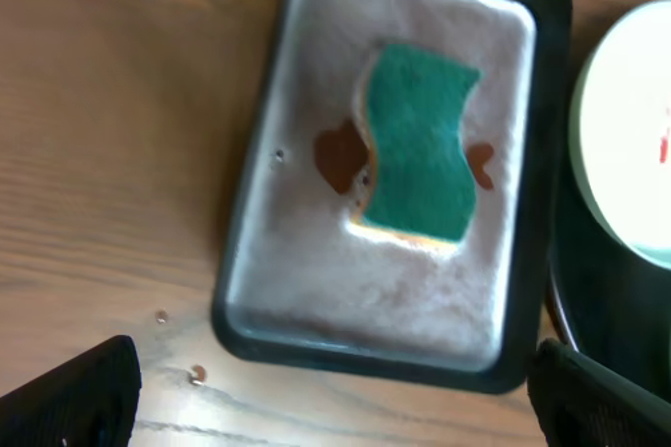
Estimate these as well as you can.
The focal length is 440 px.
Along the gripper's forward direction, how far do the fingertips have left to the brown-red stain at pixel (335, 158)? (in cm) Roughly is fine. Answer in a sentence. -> Measured along the approach axis, the fingertips are short of the brown-red stain at pixel (335, 158) by 19 cm.
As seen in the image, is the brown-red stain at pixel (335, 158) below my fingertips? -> No.
